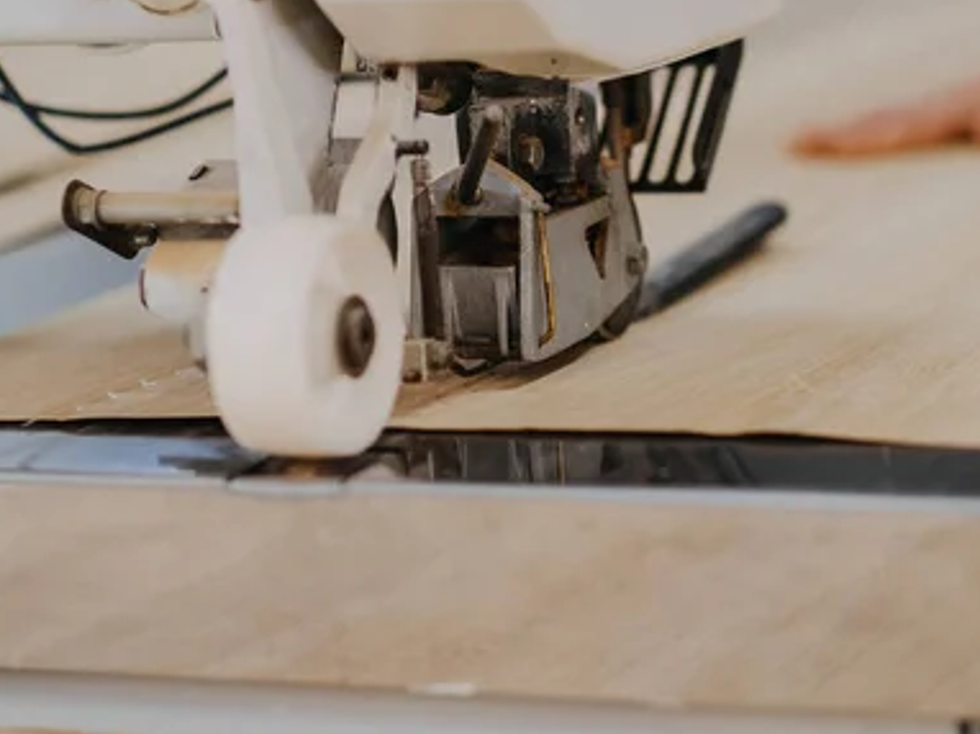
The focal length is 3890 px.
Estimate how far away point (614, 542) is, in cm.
155.1
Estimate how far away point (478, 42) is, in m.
1.59
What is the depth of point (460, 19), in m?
1.58
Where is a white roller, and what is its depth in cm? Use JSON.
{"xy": [304, 337], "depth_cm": 153.7}
